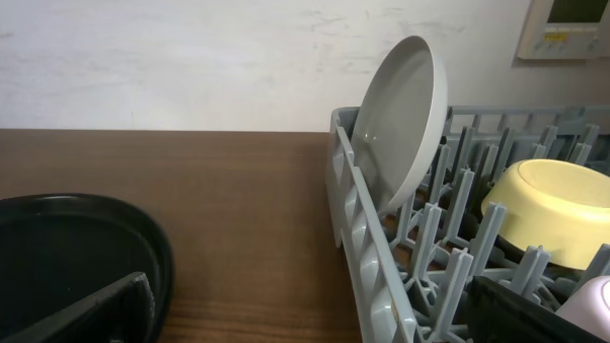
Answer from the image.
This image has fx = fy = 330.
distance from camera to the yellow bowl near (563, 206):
25 centimeters
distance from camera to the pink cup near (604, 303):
16 centimeters
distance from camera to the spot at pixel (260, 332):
27 centimeters
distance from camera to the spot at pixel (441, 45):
54 centimeters
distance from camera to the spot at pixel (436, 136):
25 centimeters
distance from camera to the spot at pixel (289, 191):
45 centimeters
